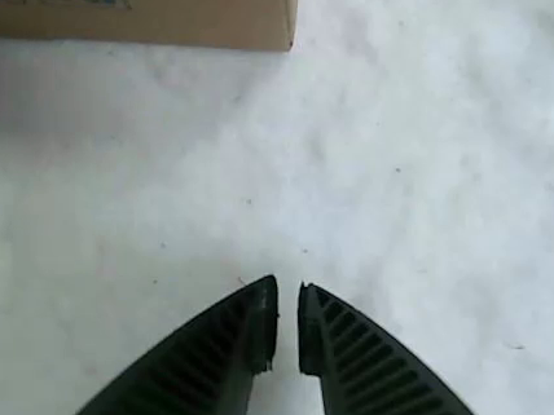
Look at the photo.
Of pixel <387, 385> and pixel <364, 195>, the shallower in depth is pixel <387, 385>.
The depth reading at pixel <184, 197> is 182 millimeters.
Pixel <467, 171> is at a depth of 177 millimeters.
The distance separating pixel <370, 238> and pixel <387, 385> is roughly 80 millimeters.
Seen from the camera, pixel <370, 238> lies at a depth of 176 millimeters.
